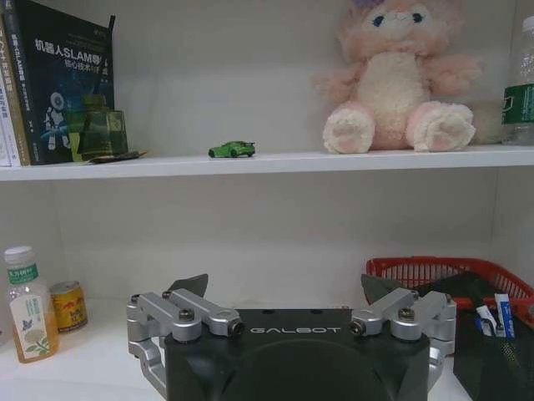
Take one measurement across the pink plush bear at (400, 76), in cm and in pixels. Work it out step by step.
Physical size ≈ 23.8 cm
Edges: (314, 76), (476, 76)
Apparent size = 476 - 314 = 162 px
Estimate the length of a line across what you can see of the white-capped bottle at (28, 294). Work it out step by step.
Physical size ≈ 20.5 cm
Edges: (20, 246), (39, 358)
Apparent size = √((39 - 20)² + (358 - 246)²) = 114 px
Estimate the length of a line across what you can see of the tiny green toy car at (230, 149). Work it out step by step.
Physical size ≈ 7.2 cm
Edges: (210, 149), (254, 149)
Apparent size = 254 - 210 = 44 px
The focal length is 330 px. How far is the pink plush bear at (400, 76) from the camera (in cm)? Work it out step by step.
Distance = focal length × physical size / apparent size = 330 × 23.8 / 162 = 48.5 cm
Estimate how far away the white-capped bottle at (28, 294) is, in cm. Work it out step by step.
Distance = focal length × physical size / apparent size = 330 × 20.5 / 114 = 59.3 cm
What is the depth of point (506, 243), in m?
0.600
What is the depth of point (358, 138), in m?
0.455
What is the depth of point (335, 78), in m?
0.535
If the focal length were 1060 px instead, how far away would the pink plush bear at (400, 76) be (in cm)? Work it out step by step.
Distance = focal length × physical size / apparent size = 1060 × 23.8 / 162 = 155.7 cm
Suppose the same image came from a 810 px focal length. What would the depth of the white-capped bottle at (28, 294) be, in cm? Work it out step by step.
Distance = focal length × physical size / apparent size = 810 × 20.5 / 114 = 145.7 cm
